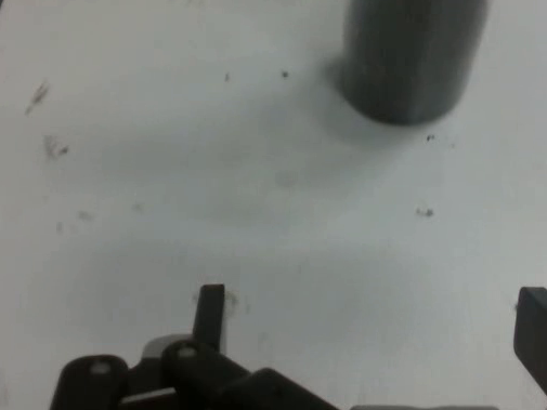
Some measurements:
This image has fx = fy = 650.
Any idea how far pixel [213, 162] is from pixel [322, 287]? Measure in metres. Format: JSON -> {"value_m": 0.087}
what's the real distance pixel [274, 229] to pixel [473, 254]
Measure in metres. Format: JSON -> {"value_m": 0.092}
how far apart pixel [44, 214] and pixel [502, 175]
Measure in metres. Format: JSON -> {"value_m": 0.225}
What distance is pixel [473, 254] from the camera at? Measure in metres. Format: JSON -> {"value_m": 0.302}
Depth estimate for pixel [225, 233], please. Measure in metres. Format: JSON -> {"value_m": 0.315}
